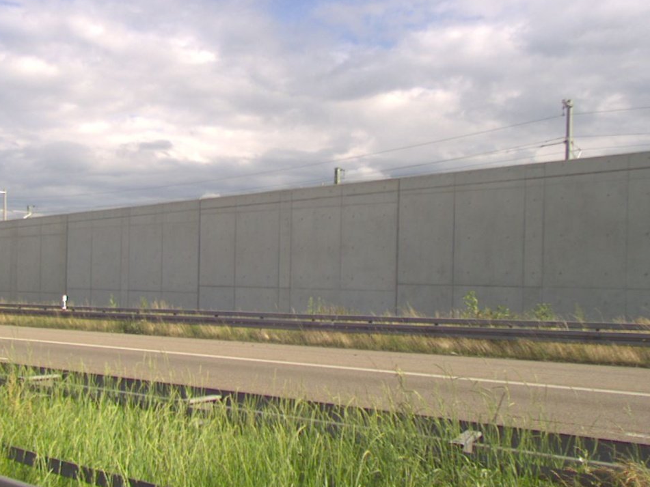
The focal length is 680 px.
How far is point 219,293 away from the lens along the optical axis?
30.9 metres

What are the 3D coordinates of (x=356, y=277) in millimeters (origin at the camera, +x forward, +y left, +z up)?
(27486, -1158, -1323)

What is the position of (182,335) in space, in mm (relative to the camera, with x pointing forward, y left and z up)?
(23653, 5063, -3184)

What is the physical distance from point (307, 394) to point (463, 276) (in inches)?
622

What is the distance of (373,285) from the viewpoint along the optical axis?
2704 cm

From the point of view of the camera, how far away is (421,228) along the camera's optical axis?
86.1 ft

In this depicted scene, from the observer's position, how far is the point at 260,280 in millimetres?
29737

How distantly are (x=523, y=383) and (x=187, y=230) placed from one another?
2213 cm

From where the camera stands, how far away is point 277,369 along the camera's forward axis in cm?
1388

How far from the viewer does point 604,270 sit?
909 inches

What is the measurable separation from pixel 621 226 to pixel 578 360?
7.28 metres

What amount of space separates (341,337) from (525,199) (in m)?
8.42

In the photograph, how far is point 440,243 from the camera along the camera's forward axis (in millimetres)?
25823

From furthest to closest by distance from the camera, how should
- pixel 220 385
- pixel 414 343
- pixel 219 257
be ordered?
pixel 219 257, pixel 414 343, pixel 220 385

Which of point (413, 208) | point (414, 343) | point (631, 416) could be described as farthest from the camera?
point (413, 208)

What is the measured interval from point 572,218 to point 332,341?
29.4 feet

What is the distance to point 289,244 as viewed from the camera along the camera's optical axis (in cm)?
2916

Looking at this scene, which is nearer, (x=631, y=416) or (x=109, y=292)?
(x=631, y=416)

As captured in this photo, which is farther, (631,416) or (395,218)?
(395,218)

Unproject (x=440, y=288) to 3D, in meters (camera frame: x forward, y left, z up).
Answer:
(25.68, -4.07, -1.60)

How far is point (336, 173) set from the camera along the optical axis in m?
67.3

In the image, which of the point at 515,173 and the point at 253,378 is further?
the point at 515,173

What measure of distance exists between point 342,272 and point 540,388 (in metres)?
16.0
